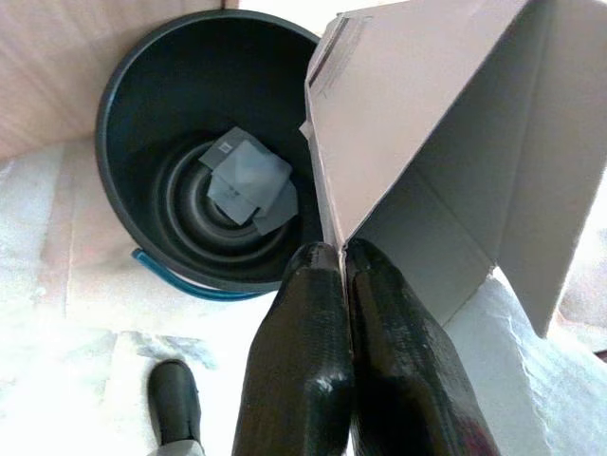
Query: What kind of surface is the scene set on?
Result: A pale, light-coloured floor
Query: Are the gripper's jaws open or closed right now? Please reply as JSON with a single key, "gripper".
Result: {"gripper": "closed"}
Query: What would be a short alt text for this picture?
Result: Gripper holding a cardboard box beside a dark bucket
Query: Depth estimate for the spot at (248, 182), please. [metres] Reply in plain English.
Result: Around 0.638 metres.
